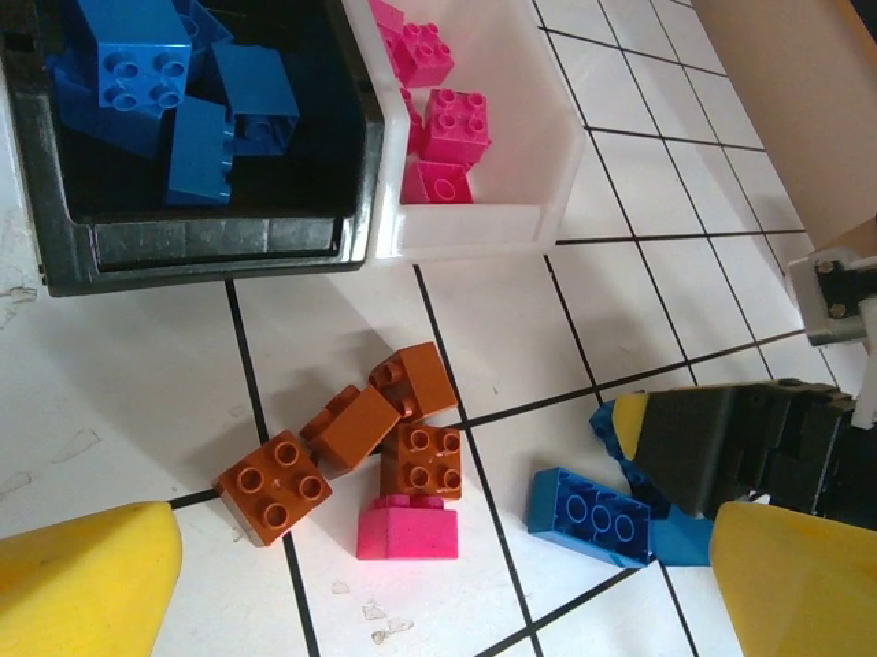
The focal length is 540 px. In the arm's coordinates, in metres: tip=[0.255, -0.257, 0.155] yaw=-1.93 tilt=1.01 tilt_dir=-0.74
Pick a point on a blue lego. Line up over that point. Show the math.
Blue lego: at (577, 513)
Where the gripper would land: (249, 560)
Offset right in the image ≈ 0.152 m
Offset up in the image ≈ 0.024 m
Image right, in the arm's axes = (cos(yaw), sin(yaw)) = (cos(-1.93), sin(-1.93)) = (-0.352, -0.936)
Image up, in the arm's axes = (-sin(yaw), cos(yaw)) = (0.936, -0.352)
Move = offset right × image right + offset up × image up = 0.152 × (-0.352, -0.936) + 0.024 × (0.936, -0.352) = (-0.031, -0.151) m
New position = tip + move = (0.255, -0.257) + (-0.031, -0.151) = (0.224, -0.408) m
Distance to move = √((-0.031)² + (-0.151)²) = 0.154 m
Lined up to begin with (within 0.02 m)? 0.154 ≥ 0.02, so no
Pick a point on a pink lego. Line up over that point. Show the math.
Pink lego: at (400, 527)
Where the gripper would land: (249, 560)
Offset right in the image ≈ 0.048 m
Offset up in the image ≈ 0.012 m
Image right, in the arm's axes = (cos(yaw), sin(yaw)) = (cos(-1.93), sin(-1.93)) = (-0.352, -0.936)
Image up, in the arm's axes = (-sin(yaw), cos(yaw)) = (0.936, -0.352)
Move = offset right × image right + offset up × image up = 0.048 × (-0.352, -0.936) + 0.012 × (0.936, -0.352) = (-0.006, -0.049) m
New position = tip + move = (0.255, -0.257) + (-0.006, -0.049) = (0.249, -0.306) m
Distance to move = √((-0.006)² + (-0.049)²) = 0.049 m
Lined up to begin with (within 0.02 m)? 0.049 ≥ 0.02, so no
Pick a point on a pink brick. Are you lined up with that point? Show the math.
Pink brick: at (458, 133)
Where the gripper would land: (249, 560)
Offset right in the image ≈ 0.067 m
Offset up in the image ≈ 0.210 m
Image right, in the arm's axes = (cos(yaw), sin(yaw)) = (cos(-1.93), sin(-1.93)) = (-0.352, -0.936)
Image up, in the arm's axes = (-sin(yaw), cos(yaw)) = (0.936, -0.352)
Move = offset right × image right + offset up × image up = 0.067 × (-0.352, -0.936) + 0.210 × (0.936, -0.352) = (0.173, -0.137) m
New position = tip + move = (0.255, -0.257) + (0.173, -0.137) = (0.428, -0.394) m
Distance to move = √(0.173² + (-0.137)²) = 0.221 m
Lined up (within 0.02 m)? 0.221 ≥ 0.02, so no
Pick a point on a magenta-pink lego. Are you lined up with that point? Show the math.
Magenta-pink lego: at (428, 181)
Where the gripper would land: (249, 560)
Offset right in the image ≈ 0.060 m
Offset up in the image ≈ 0.189 m
Image right, in the arm's axes = (cos(yaw), sin(yaw)) = (cos(-1.93), sin(-1.93)) = (-0.352, -0.936)
Image up, in the arm's axes = (-sin(yaw), cos(yaw)) = (0.936, -0.352)
Move = offset right × image right + offset up × image up = 0.060 × (-0.352, -0.936) + 0.189 × (0.936, -0.352) = (0.156, -0.123) m
New position = tip + move = (0.255, -0.257) + (0.156, -0.123) = (0.411, -0.380) m
Distance to move = √(0.156² + (-0.123)²) = 0.199 m
Lined up (within 0.02 m)? 0.199 ≥ 0.02, so no
